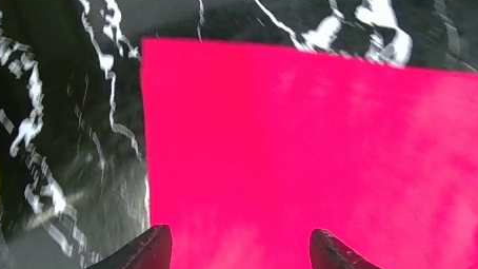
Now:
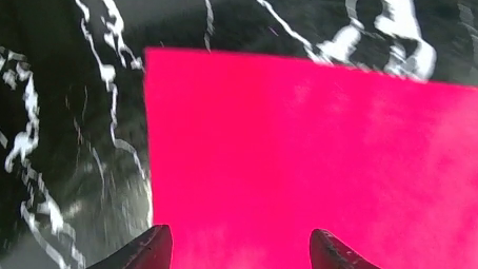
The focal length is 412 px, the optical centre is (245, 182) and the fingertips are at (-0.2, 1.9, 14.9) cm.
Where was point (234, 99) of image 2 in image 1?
[224, 85]
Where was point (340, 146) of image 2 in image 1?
[324, 128]
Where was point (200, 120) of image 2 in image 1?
[193, 105]
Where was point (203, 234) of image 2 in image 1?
[198, 215]
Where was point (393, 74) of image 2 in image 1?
[372, 60]
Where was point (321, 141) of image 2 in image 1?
[306, 124]
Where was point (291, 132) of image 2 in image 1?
[278, 116]
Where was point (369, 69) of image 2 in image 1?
[350, 55]
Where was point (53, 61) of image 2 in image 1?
[55, 52]
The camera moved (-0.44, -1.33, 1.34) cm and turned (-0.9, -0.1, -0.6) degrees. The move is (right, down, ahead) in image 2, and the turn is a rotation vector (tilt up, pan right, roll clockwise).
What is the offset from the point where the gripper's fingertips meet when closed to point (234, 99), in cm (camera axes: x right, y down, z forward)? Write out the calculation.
Match in image 1: (224, 85)
Lens distortion: small
Corrected for the turn = (224, 85) rotated by (0.9, 0.1, 0.6) degrees = (226, 78)
Disparity in y = 78 - 99 = -21 px
Pixels from centre = 78 - 182 = -104 px
Depth = (focal length * move down - pixels from centre * move ahead) / disparity = (412 * (-1.33) - (-104) * 1.34) / (-21) = (-547.96 - (-139.36)) / (-21) = -408.6 / (-21) = 19.5 cm
Right of the camera = (x - centre x) * depth / focal length = (234 - 245) * 19.5 / 412 = -0.5 cm
Down from the camera = (y - centre y) * depth / focal length = (99 - 182) * 19.5 / 412 = -3.9 cm
Offset = (right, down, depth) - fingertips = (-0.5, -3.9, 19.5) - (-0.2, 1.9, 14.9) = (-0.3, -5.8, 4.6) cm
Would the fingertips close on that exact spot? no
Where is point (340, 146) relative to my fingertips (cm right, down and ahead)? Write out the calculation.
Match in image 1: (324, 128)
Lens distortion: small
Corrected for the turn = (324, 128) rotated by (0.9, 0.1, 0.6) degrees = (326, 122)
Disparity in y = 122 - 146 = -24 px
Pixels from centre = 122 - 182 = -60 px
Depth = (focal length * move down - pixels from centre * move ahead) / disparity = (412 * (-1.33) - (-60) * 1.34) / (-24) = (-547.96 - (-80.4)) / (-24) = -467.56 / (-24) = 19.5 cm
Right of the camera = (x - centre x) * depth / focal length = (340 - 245) * 19.5 / 412 = 4.5 cm
Down from the camera = (y - centre y) * depth / focal length = (146 - 182) * 19.5 / 412 = -1.7 cm
Offset = (right, down, depth) - fingertips = (4.5, -1.7, 19.5) - (-0.2, 1.9, 14.9) = (4.7, -3.6, 4.6) cm
Would the fingertips close on that exact spot? no
